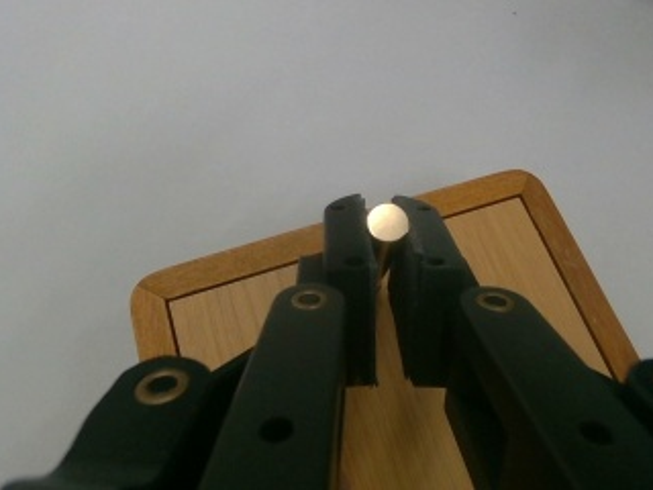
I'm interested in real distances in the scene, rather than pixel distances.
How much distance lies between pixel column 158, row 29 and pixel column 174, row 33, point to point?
8 millimeters
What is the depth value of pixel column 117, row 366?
138 millimeters
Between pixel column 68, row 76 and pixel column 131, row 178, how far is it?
59 millimeters
